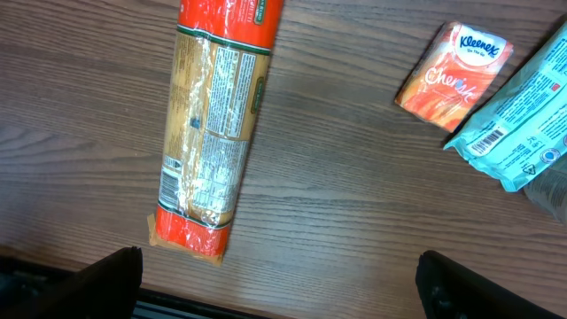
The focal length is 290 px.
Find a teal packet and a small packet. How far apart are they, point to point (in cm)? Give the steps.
Teal packet: pixel (510, 140), depth ≈ 23.8 cm
Small packet: pixel (467, 54), depth ≈ 21.5 cm
Offset across the image ≈ 8.2 cm
Depth offset = 23.8 − 21.5 = 2.3 cm
Straight-line distance = √(offset across the image² + depth offset²) = √(8.2² + 2.3²) = 8.5 cm
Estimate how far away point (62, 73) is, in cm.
29.5
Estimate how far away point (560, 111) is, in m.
0.223
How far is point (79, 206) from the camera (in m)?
0.356
